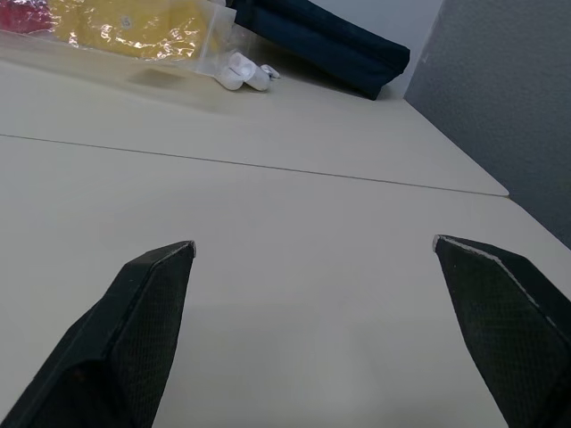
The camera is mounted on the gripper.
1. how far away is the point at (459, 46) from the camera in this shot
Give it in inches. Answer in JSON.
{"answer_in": 21.4}
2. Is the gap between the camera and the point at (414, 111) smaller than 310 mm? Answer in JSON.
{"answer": false}
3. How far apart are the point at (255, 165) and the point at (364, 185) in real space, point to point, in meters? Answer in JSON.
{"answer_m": 0.080}
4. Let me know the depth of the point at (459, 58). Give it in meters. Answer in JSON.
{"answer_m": 0.543}
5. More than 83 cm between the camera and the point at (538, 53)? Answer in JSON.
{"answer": false}
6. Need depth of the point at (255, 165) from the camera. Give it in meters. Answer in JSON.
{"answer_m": 0.240}
